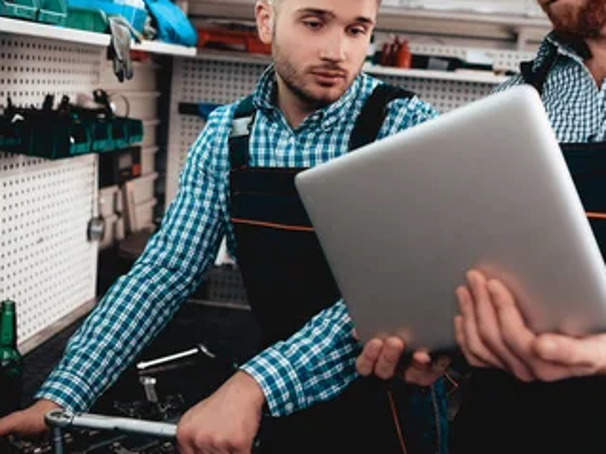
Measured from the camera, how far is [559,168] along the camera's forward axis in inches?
30.2

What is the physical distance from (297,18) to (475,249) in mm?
931

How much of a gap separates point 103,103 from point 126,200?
25.2 inches

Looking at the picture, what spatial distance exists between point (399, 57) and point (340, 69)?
1.88 metres

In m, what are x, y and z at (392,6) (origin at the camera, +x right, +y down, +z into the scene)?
(0.43, -1.06, 3.44)

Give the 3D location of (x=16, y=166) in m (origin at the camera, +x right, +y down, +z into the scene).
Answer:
(-0.87, -0.18, 2.21)

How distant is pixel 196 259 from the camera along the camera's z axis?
63.8 inches

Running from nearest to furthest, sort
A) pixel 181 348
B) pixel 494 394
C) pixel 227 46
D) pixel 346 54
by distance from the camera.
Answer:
pixel 494 394, pixel 346 54, pixel 181 348, pixel 227 46

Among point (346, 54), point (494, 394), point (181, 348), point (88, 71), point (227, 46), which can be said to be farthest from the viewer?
point (227, 46)

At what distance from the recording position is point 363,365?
1120 millimetres

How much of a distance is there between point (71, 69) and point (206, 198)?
1.19 meters

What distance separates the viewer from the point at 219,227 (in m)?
1.68

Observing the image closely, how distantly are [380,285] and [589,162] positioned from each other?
38 centimetres

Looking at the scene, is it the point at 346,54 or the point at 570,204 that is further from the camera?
the point at 346,54

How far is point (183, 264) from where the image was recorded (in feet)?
5.22

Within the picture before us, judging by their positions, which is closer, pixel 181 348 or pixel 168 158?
pixel 181 348

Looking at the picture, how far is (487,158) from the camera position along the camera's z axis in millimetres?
817

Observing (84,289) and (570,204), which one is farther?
(84,289)

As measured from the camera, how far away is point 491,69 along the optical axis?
344 cm

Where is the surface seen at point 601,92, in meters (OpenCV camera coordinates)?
(0.48, -0.22, 1.15)

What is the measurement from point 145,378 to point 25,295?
95cm

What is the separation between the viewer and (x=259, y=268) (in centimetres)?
162

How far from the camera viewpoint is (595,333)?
2.71 ft
